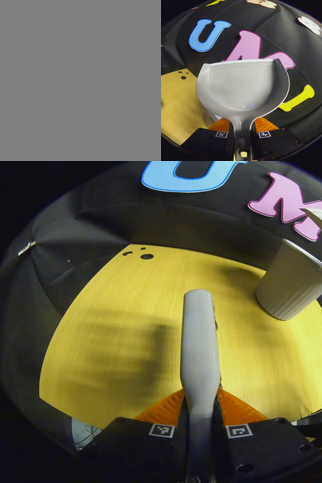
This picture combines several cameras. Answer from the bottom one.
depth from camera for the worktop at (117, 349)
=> 27.3 cm
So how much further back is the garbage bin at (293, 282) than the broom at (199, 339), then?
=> 10.8 cm
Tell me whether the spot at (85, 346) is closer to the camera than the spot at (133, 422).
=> no
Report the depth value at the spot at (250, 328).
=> 30.3 cm
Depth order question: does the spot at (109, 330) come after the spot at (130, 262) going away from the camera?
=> no
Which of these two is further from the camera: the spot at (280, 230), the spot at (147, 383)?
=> the spot at (280, 230)
